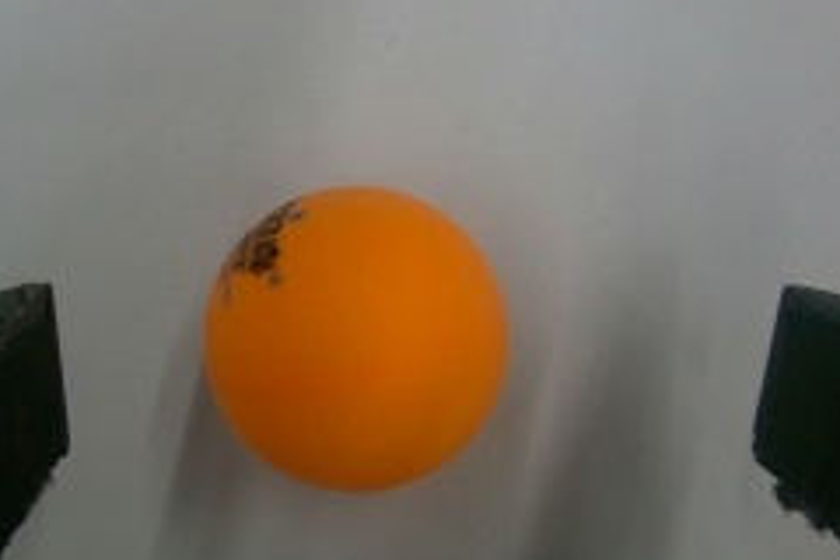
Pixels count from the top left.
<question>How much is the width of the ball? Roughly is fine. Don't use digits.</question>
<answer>thirty-eight millimetres</answer>
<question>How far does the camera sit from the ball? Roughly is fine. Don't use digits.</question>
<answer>eighty-eight millimetres</answer>
